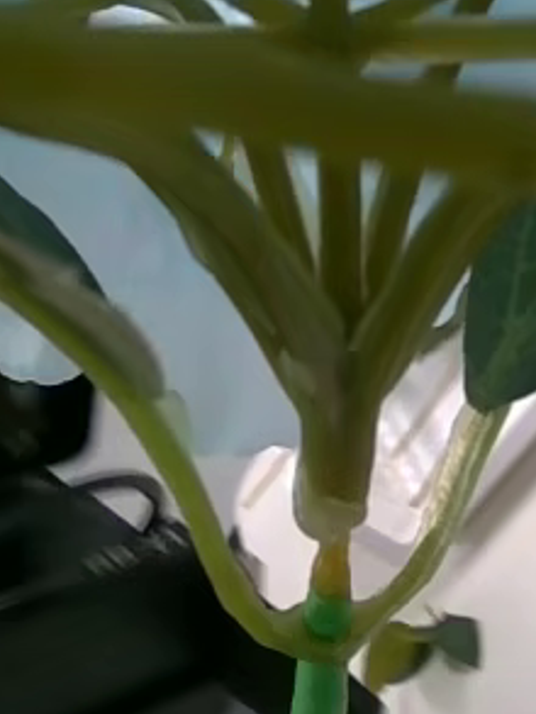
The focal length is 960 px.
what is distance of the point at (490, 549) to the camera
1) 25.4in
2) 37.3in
1
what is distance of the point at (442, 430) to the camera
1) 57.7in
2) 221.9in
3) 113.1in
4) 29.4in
4
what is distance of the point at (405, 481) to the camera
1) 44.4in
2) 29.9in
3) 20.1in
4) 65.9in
2
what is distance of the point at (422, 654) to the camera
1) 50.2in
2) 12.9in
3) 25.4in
3
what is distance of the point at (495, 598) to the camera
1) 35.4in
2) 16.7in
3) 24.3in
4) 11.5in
3
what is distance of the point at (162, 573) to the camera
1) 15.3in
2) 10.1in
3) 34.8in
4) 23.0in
2
